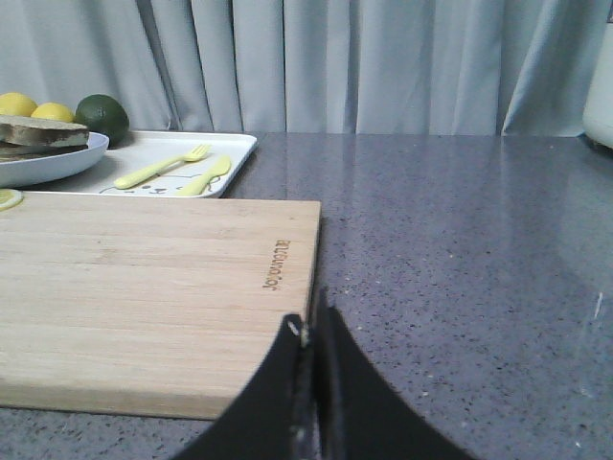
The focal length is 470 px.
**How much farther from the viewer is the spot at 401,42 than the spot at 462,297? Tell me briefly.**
About 15.1 in.

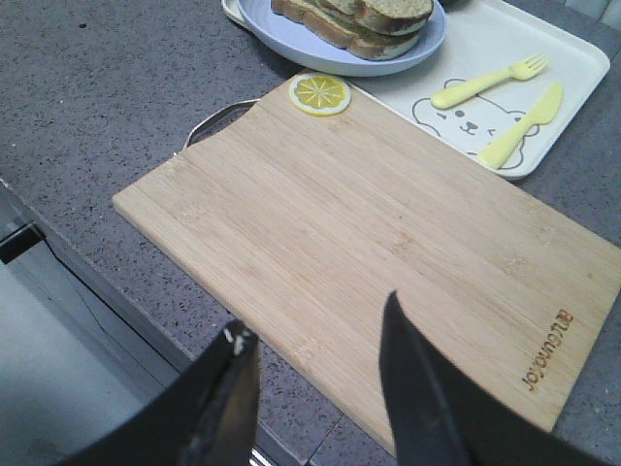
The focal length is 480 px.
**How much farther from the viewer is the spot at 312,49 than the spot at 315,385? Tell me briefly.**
About 7.3 in.

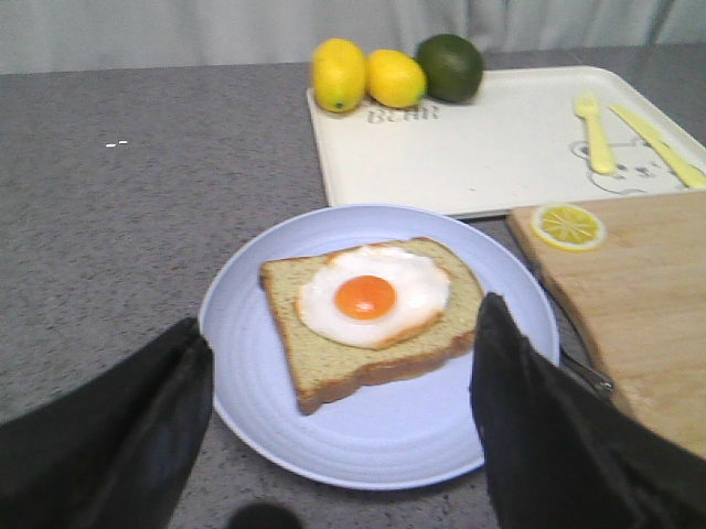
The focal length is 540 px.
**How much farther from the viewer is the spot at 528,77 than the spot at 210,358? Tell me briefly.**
About 22.0 in.

